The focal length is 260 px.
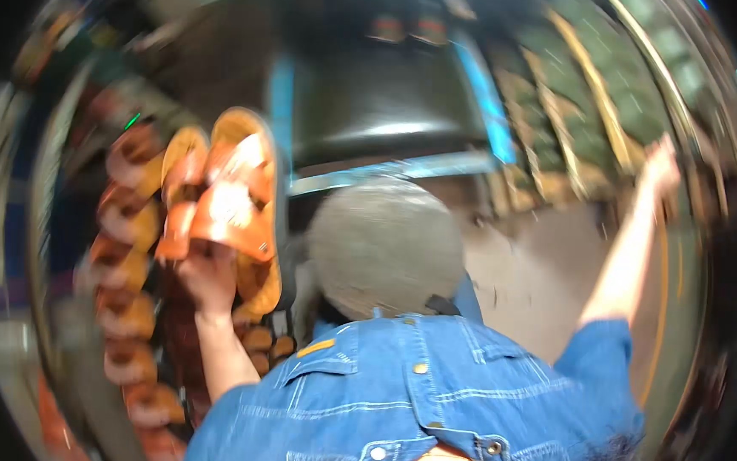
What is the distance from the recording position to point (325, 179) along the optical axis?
644 millimetres

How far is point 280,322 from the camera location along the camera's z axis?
1264 mm

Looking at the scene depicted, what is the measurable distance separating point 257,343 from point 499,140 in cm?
102.3

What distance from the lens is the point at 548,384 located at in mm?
186

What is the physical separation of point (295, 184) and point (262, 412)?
53.1 cm

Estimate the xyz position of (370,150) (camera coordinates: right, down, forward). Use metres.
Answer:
(0.004, -0.199, 0.634)

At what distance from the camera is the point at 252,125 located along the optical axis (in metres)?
0.283

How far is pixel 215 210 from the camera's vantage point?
24.3 centimetres

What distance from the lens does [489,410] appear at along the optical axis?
172mm

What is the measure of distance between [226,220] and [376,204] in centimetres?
40.0

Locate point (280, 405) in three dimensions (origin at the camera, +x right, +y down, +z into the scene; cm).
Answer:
(-9.2, 18.0, 21.6)

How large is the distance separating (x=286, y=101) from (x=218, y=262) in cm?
51.3

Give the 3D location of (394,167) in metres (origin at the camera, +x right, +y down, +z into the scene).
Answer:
(0.064, -0.157, 0.644)

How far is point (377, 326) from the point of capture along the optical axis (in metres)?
0.325

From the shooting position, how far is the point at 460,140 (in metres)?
0.620

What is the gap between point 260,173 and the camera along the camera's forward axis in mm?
288

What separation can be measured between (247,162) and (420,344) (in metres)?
0.288

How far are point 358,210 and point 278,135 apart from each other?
280mm
